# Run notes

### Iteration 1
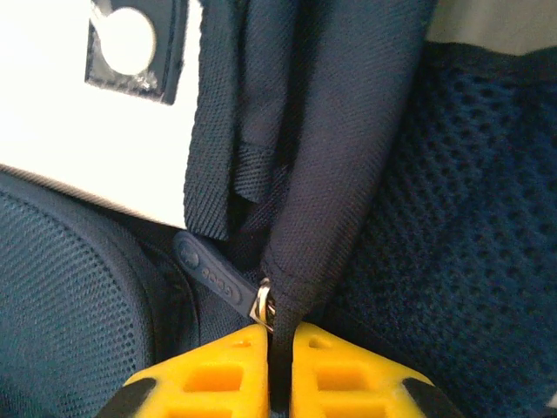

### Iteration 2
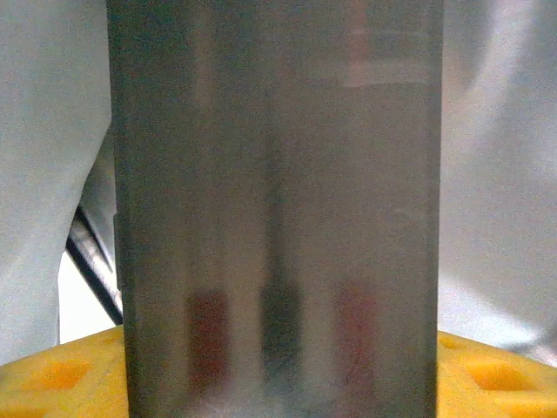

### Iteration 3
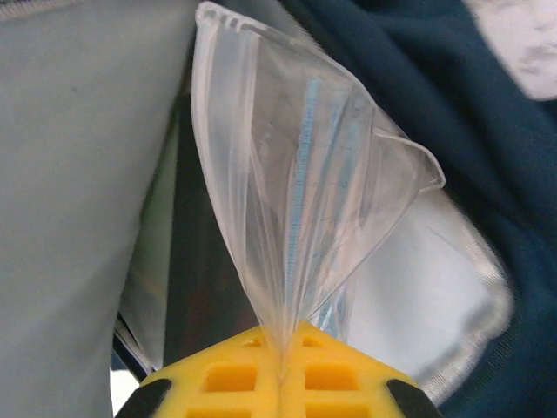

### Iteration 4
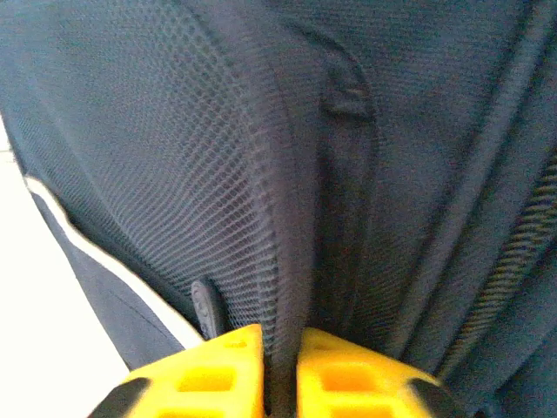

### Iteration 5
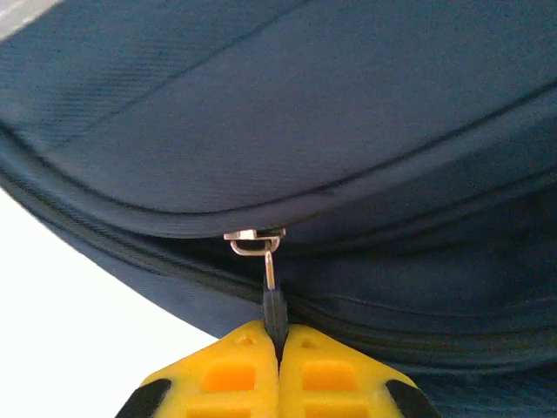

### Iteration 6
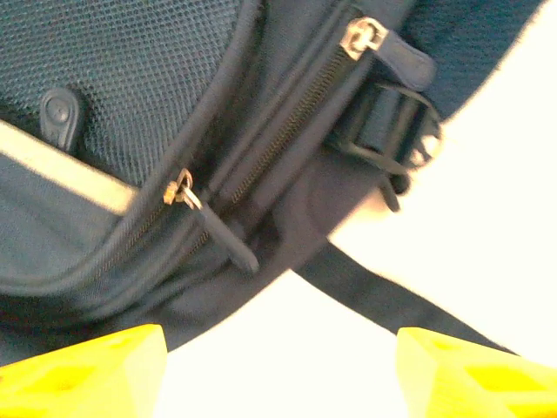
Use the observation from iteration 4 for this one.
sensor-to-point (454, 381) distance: 3.8 in
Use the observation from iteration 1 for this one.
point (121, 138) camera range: 3.7 in
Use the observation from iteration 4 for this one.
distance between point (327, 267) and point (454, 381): 2.0 in
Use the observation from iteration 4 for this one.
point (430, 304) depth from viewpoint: 3.4 in
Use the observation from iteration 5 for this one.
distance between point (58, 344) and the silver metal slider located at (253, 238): 5.7 in
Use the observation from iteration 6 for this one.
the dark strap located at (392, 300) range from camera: 6.9 in
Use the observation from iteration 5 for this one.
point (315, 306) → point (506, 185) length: 2.5 in
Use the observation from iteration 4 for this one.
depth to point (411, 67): 2.7 in
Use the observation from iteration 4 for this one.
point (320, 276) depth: 3.5 in
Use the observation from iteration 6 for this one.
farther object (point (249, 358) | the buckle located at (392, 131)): Point (249, 358)
